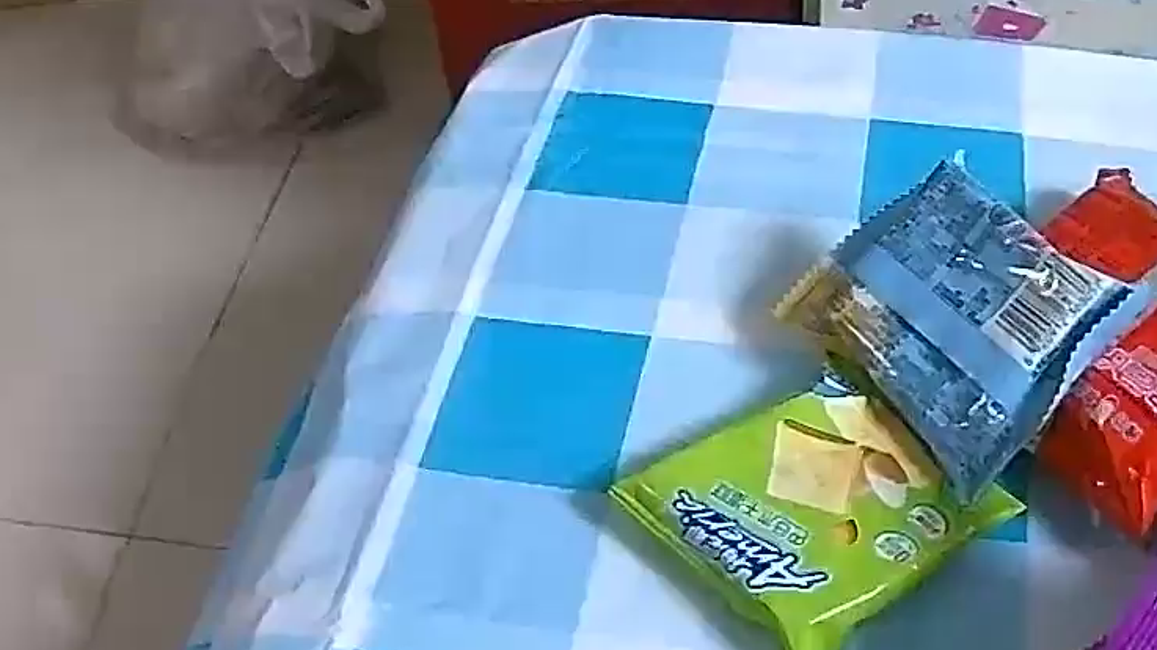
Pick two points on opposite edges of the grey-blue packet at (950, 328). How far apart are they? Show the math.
Physical span ≈ 5.8 cm
Edges: (883, 402), (1037, 233)
Span in the image = √((1037 − 883)² + (402 − 233)²) = 229 px
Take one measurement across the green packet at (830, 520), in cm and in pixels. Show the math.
Physical span ≈ 6.2 cm
Edges: (743, 412), (896, 602)
Span in the image = √((896 − 743)² + (602 − 412)²) = 244 px
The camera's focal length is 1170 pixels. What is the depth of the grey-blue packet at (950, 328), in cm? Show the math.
Distance from the camera = focal length × physical span ÷ span in the image = 1170 × 5.8 ÷ 229 = 29.6 cm
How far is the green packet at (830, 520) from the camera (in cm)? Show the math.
Distance from the camera = focal length × physical span ÷ span in the image = 1170 × 6.2 ÷ 244 = 29.7 cm
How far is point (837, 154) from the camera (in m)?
0.382
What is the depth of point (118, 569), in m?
0.605
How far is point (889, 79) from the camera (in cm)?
40.5
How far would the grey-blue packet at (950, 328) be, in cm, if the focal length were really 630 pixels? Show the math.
Distance from the camera = focal length × physical span ÷ span in the image = 630 × 5.8 ÷ 229 = 16.0 cm
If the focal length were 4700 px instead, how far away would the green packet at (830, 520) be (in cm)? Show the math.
Distance from the camera = focal length × physical span ÷ span in the image = 4700 × 6.2 ÷ 244 = 119.4 cm
